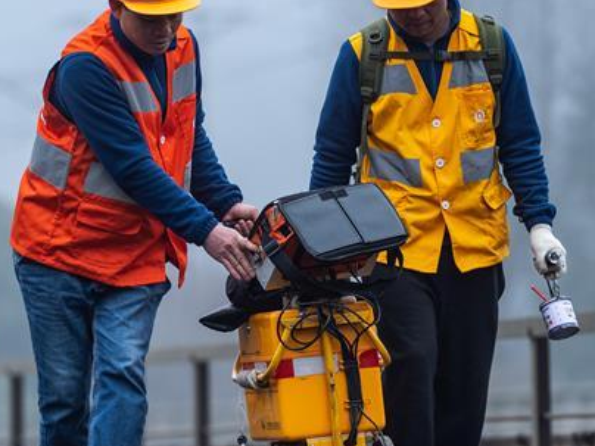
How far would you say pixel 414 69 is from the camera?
12830mm

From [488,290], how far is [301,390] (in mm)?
1563

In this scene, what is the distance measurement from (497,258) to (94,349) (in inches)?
53.9

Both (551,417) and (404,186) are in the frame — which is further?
(551,417)

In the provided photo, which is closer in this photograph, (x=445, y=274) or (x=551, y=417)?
(x=445, y=274)

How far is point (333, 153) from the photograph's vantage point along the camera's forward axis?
13.1 metres

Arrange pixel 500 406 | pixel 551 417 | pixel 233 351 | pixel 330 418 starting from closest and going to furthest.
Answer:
pixel 330 418 < pixel 551 417 < pixel 233 351 < pixel 500 406

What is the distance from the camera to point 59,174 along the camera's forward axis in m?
12.6

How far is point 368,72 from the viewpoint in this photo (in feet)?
42.1

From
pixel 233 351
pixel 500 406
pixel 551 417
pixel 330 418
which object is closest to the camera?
pixel 330 418

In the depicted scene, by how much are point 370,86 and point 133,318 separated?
3.58 feet

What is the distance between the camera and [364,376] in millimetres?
11874

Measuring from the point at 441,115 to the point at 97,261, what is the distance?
124cm

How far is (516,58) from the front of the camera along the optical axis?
13104 mm

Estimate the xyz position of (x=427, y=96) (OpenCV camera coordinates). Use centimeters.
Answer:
(43, -41, 1285)

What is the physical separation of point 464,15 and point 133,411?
1744 millimetres

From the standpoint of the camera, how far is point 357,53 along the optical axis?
12853 millimetres

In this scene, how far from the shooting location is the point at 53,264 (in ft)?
41.1

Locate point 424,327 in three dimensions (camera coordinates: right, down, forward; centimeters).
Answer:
(41, 34, 1268)

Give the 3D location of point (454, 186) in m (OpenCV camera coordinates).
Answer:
(0.51, -0.12, 12.74)

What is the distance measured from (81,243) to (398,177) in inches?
42.9

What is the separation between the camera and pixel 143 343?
12709 mm
